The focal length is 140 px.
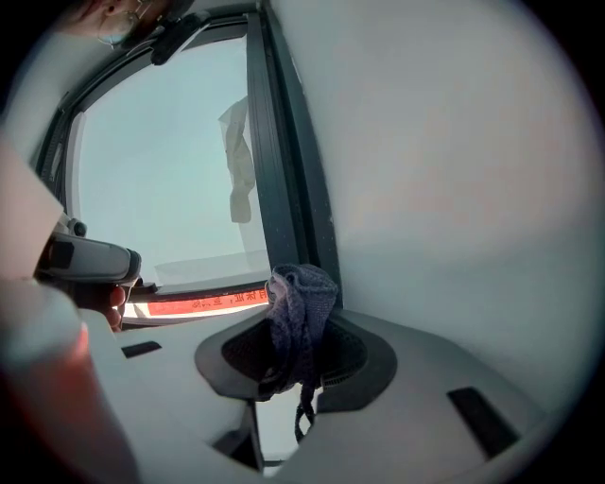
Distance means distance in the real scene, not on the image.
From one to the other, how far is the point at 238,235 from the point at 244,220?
0.279 feet

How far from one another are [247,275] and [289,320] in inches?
10.92

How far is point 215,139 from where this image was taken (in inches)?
10.33

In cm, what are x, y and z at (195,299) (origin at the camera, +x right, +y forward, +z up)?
(-24.7, 27.0, -13.9)

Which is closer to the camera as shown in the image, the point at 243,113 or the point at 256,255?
the point at 243,113

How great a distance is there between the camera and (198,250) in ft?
0.97

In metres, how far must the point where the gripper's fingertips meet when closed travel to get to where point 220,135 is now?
0.38

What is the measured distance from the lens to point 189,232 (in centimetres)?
28.4

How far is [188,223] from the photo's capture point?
280 millimetres

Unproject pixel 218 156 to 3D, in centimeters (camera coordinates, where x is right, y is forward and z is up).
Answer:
(-18.9, 27.1, 18.8)

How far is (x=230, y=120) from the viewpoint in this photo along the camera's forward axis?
24.0 cm

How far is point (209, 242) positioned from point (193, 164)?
189 millimetres

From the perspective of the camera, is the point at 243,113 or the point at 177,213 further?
the point at 177,213

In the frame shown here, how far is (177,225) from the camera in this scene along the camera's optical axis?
0.896 feet

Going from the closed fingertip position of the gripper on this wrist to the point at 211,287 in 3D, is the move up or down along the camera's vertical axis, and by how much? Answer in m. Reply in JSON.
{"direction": "down", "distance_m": 0.058}

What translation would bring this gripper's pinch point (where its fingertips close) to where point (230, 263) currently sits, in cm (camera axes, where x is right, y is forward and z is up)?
(-16.6, 21.4, -0.6)

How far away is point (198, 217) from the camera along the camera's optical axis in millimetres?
284

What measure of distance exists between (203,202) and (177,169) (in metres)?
0.11

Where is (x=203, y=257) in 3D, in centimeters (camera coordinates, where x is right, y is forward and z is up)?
(-23.6, 30.2, -4.5)

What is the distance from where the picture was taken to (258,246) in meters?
0.33

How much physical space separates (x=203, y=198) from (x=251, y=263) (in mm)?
188

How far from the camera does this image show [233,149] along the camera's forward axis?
0.749ft

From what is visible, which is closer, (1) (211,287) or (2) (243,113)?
(2) (243,113)

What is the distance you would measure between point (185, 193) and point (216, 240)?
13.4cm
